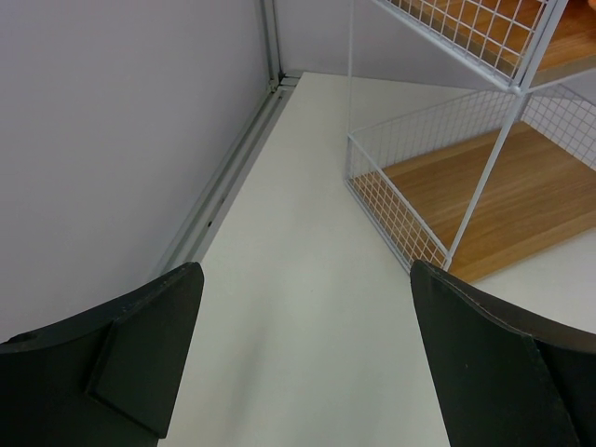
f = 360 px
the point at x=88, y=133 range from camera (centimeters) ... 32
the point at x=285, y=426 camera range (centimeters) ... 31
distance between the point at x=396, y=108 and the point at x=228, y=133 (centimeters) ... 28
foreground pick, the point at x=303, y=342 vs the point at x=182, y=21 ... point at x=303, y=342
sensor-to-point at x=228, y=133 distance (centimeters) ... 58
